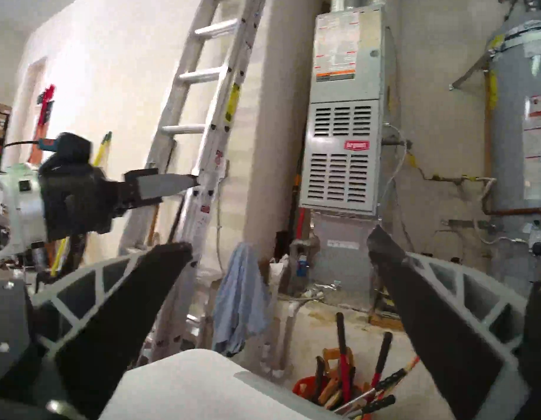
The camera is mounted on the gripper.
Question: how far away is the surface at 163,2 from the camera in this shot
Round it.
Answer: about 192 cm

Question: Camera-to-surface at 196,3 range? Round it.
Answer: about 174 cm

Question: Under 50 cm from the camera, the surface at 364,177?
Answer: no

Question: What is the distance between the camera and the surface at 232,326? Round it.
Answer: about 114 cm

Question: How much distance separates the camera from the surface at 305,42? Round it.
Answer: about 186 cm

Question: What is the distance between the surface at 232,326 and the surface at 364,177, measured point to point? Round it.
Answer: about 81 cm

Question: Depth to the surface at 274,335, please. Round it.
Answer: about 139 cm

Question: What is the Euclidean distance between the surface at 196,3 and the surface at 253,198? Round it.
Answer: about 142 cm

